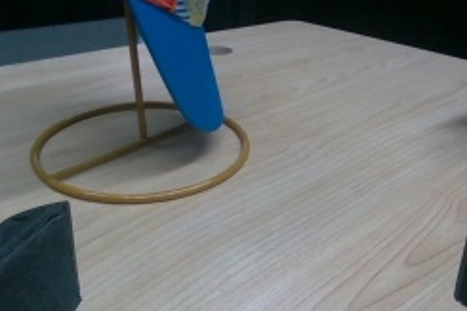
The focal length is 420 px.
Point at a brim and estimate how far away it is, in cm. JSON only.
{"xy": [174, 39], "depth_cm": 24.1}
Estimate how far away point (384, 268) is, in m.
0.210
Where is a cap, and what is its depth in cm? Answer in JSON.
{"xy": [168, 2], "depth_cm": 23.1}
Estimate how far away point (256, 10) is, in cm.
164.2
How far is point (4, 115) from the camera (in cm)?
36.0
